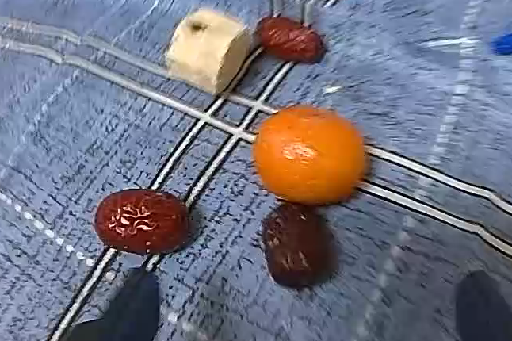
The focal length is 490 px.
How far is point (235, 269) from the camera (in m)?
0.151
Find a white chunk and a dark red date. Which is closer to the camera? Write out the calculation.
White chunk: pixel (209, 47), depth ≈ 17.5 cm
Dark red date: pixel (135, 219), depth ≈ 14.6 cm
Comparison: 14.6 < 17.5
Answer: dark red date
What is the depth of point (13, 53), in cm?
22.6
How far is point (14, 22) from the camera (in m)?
0.245
